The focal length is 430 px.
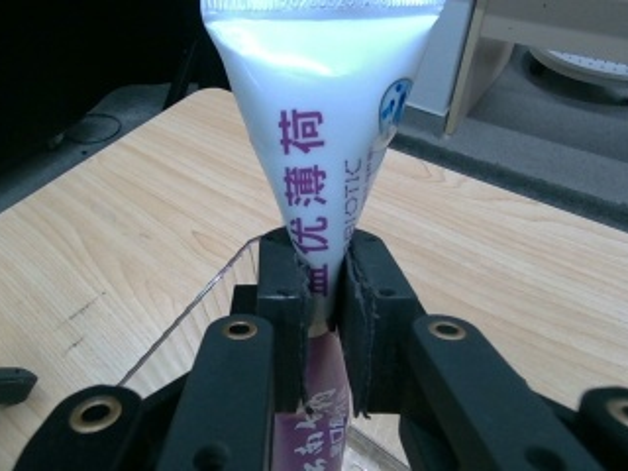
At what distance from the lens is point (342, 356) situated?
3.90 inches

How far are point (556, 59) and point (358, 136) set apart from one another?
1787 millimetres

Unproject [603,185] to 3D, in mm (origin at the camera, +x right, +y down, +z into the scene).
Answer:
(811, -141, 1262)

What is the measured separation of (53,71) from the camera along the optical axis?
129.0cm

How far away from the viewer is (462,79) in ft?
4.258

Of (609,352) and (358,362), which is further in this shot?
(609,352)

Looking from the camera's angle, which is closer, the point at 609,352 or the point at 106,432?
the point at 106,432

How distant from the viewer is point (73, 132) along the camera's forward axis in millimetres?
1525

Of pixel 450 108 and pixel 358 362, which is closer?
pixel 358 362

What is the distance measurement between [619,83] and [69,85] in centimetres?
182.6

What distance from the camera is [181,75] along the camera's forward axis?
1348 mm

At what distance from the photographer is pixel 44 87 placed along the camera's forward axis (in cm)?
128.9

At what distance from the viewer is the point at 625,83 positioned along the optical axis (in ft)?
4.864

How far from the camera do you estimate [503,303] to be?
0.958 ft

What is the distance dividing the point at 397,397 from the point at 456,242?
26.4 cm

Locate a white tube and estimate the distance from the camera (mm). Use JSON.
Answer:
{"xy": [326, 108], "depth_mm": 71}

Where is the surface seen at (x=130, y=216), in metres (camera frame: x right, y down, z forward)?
(-0.154, -0.016, 0.347)

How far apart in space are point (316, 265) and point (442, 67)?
4.504 feet
